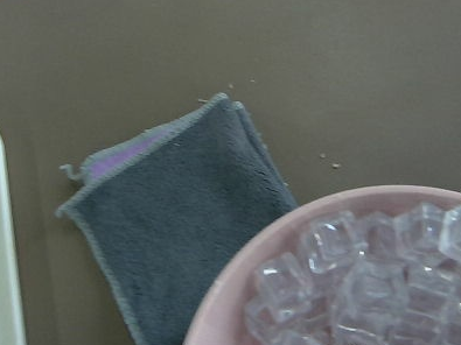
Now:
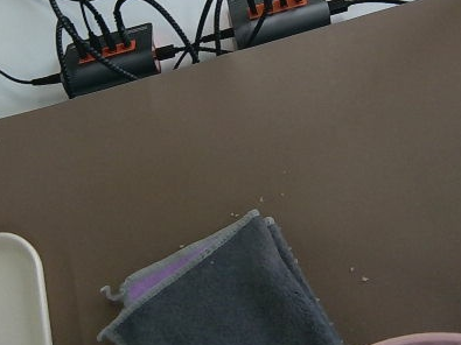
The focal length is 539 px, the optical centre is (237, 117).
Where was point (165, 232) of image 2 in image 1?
[131, 117]
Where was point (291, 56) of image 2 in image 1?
out of view
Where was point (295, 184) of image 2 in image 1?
[267, 71]
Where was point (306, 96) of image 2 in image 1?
out of view
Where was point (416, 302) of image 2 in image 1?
hidden
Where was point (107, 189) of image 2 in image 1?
[73, 74]
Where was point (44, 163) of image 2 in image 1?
[9, 49]
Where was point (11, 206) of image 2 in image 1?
out of view
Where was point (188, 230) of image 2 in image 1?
[155, 115]
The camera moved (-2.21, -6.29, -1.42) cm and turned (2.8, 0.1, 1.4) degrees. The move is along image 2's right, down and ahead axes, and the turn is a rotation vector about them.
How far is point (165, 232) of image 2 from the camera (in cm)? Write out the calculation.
Match in image 1: (131, 117)
Lens distortion: small
With the camera's turn undone = (131, 117) rotated by (-2.8, -0.1, -1.4) degrees = (130, 146)
Parallax in y = 146 - 232 = -86 px
Pixels from centre = 146 - 117 = 29 px
Depth = (focal length * move down - pixels from centre * move ahead) / parallax = (539 * (-6.29) - 29 * (-1.42)) / (-86) = (-3390.31 - (-41.18)) / (-86) = -3349.13 / (-86) = 38.9 cm
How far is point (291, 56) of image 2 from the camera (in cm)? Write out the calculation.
Match in image 1: out of view, so can't triangulate
Depth by eye: about 42.3 cm
